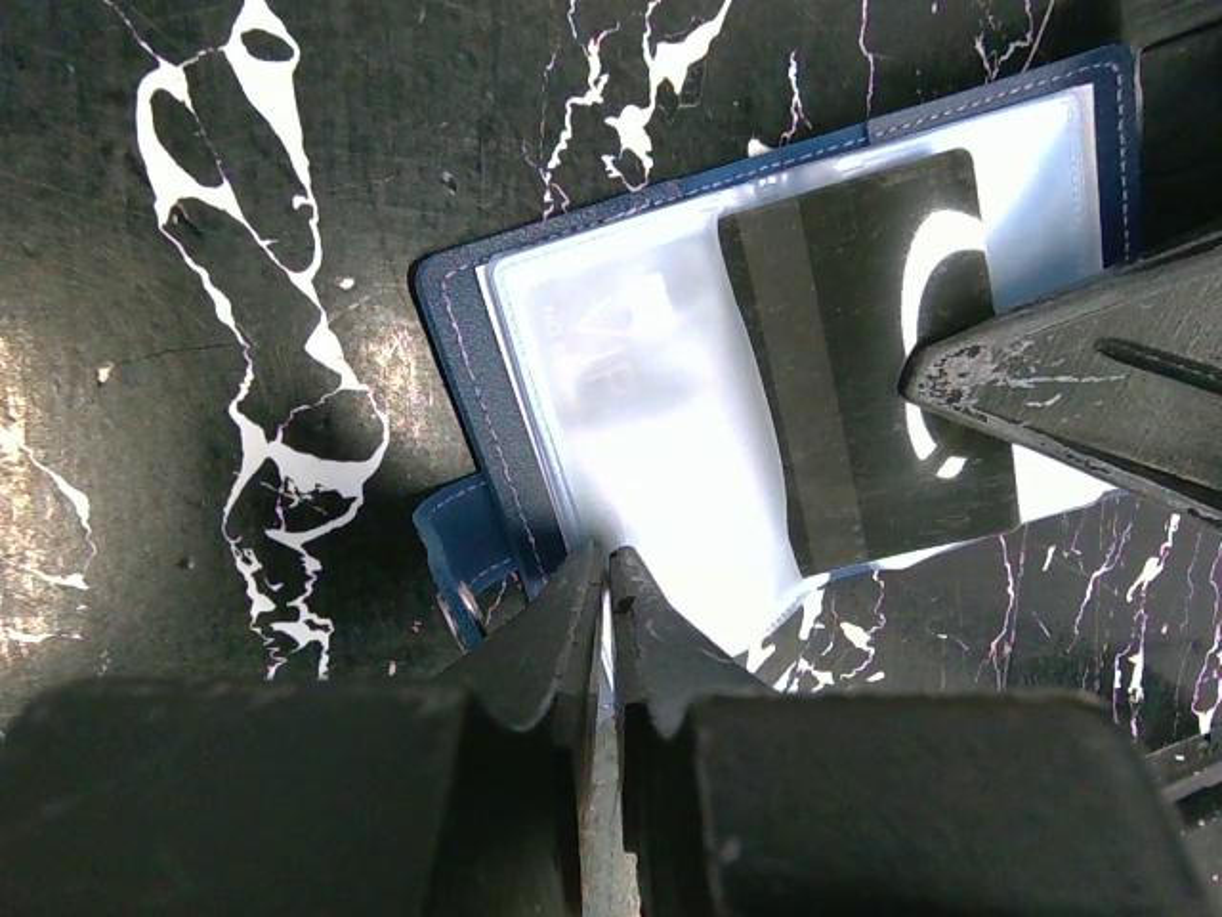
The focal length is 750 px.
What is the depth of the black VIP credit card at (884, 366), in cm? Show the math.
True size ≈ 8.3 cm
Edges: (841, 184), (928, 546)
Size in pixels = √((928 − 841)² + (546 − 184)²) = 372 px
Depth = focal length × true size / size in pixels = 750 × 8.3 / 372 = 16.7 cm
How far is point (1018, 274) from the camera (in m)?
0.161
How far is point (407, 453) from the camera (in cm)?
13.8
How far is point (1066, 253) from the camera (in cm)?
16.2
